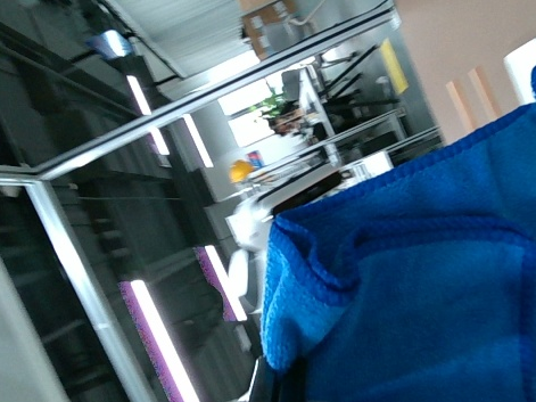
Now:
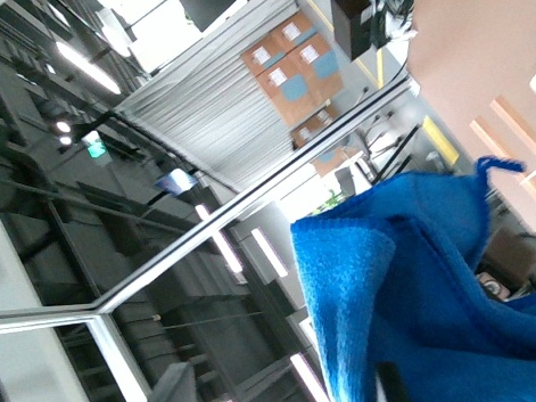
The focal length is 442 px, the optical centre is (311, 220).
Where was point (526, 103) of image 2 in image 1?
[494, 71]
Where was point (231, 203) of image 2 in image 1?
[194, 94]
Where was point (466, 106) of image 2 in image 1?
[439, 55]
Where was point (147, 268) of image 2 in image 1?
[97, 143]
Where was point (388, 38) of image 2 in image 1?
out of view
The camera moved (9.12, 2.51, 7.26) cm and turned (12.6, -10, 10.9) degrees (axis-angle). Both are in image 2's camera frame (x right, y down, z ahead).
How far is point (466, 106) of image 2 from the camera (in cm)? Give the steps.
In image 1: (439, 55)
Lens distortion: small
With the camera's turn undone = (439, 55) rotated by (-12.6, 10, -10.9) degrees = (491, 124)
Parallax in x = 491 − 466 = 25 px
Pixels from centre = 491 − 311 = 180 px
Depth = (focal length × move right − pixels from centre × move ahead) ÷ parallax = (442 × 9.12 − 180 × 7.26) ÷ 25 = (4031.04 − 1306.8) ÷ 25 = 2724.24 ÷ 25 = 109.0 cm
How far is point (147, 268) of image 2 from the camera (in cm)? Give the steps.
In image 1: (97, 143)
Lens distortion: small
With the camera's turn undone = (97, 143) rotated by (-12.6, 10, -10.9) degrees = (185, 274)
Parallax in x = 185 − 147 = 38 px
Pixels from centre = 185 − 311 = -126 px
Depth = (focal length × move right − pixels from centre × move ahead) ÷ parallax = (442 × 9.12 − (-126) × 7.26) ÷ 38 = (4031.04 − (-914.76)) ÷ 38 = 4945.8 ÷ 38 = 130.2 cm
